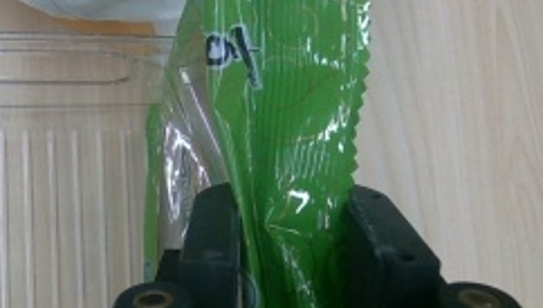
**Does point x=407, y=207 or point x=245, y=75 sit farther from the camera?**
Point x=407, y=207

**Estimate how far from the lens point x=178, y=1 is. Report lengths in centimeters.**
15.8 centimeters

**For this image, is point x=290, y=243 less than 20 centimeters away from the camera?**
Yes

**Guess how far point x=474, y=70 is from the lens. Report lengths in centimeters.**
27.6 centimeters

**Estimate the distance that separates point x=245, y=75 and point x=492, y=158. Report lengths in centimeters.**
21.6 centimeters

